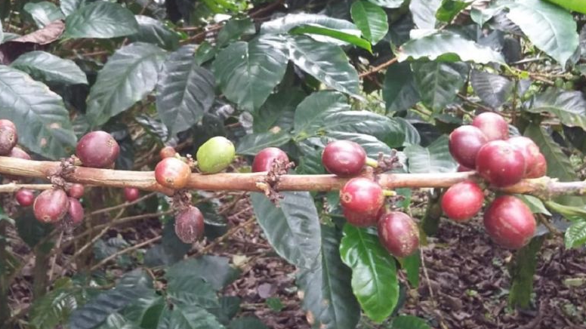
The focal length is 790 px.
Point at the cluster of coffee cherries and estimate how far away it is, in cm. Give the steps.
Location: (498, 172)
Edges: (483, 113), (504, 247)
Size in pixels = √((504 - 483)² + (247 - 113)²) = 136 px
Actual size ≈ 3.5 cm
Depth = focal length · actual size / size in pixels = 790 · 3.5 / 136 = 20.3 cm
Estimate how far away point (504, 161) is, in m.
0.195
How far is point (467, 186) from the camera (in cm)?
20.3
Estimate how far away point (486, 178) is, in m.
0.203
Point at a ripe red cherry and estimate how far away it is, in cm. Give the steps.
Location: (510, 222)
Edges: (493, 201), (525, 244)
Size in pixels = √((525 - 493)² + (244 - 201)²) = 54 px
Actual size ≈ 1.4 cm
Depth = focal length · actual size / size in pixels = 790 · 1.4 / 54 = 20.5 cm
